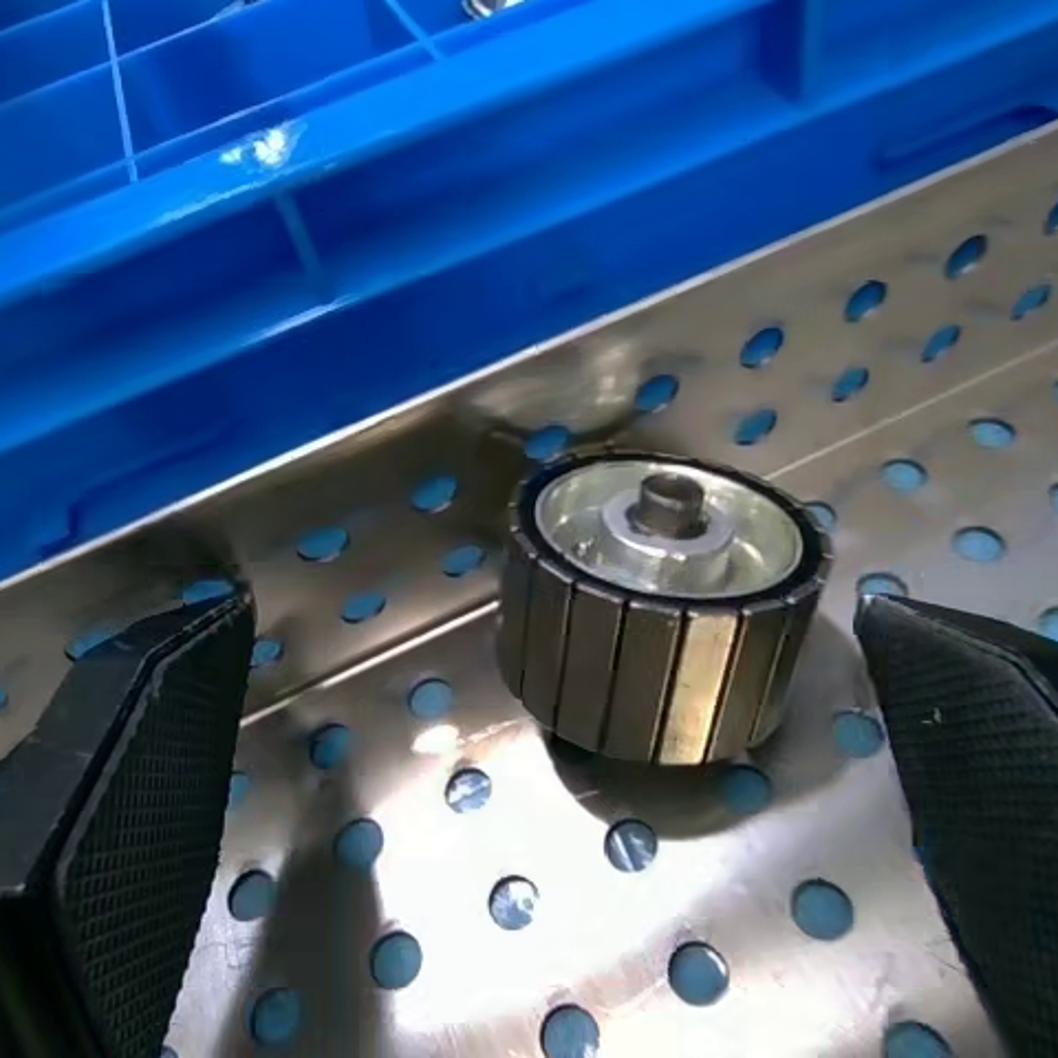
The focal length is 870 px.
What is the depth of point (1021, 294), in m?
0.12
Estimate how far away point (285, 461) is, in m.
0.10
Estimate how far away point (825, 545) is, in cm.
9.4
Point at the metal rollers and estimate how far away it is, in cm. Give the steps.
Pixel: (662, 602)
Edge pixels: (502, 586), (804, 633)
Size in pixels = sqrt((804 - 502)**2 + (633 - 586)**2) = 306 px
Real size ~ 3.2 cm
Distance = focal length * real size / size in pixels = 870 * 3.2 / 306 = 9.1 cm
